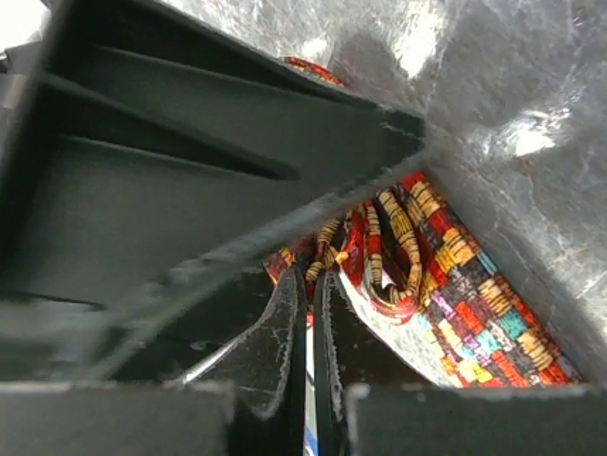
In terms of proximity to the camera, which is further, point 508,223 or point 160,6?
point 508,223

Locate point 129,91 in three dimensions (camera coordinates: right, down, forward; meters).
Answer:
(-0.034, -0.027, 0.108)

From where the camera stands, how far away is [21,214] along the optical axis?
0.09 meters

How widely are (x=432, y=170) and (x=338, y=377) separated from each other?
0.261 ft

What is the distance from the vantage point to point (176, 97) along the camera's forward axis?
0.11m

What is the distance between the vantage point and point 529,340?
13.1 cm

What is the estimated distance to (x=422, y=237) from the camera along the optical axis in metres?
0.15

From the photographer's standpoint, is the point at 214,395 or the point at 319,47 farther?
the point at 319,47

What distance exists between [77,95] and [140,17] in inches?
0.84

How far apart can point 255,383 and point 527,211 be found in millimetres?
75

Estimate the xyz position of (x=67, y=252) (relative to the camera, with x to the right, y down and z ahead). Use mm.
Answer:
(-40, 4, 95)

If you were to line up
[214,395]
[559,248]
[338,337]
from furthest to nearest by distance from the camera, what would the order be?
[559,248] → [338,337] → [214,395]

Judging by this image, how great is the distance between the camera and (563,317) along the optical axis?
124 mm

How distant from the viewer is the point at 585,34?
0.300 ft

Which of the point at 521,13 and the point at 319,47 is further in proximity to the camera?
the point at 319,47

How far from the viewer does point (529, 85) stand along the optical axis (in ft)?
0.35

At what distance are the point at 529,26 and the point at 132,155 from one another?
0.257ft

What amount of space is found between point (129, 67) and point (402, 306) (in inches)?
3.79

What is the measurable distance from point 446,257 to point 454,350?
2.8 centimetres

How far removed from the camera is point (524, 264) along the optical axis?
0.13 m

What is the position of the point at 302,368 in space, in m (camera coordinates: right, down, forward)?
(0.000, 0.022, 0.087)

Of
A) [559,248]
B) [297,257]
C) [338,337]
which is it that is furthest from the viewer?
[297,257]

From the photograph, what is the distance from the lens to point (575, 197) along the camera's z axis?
107mm
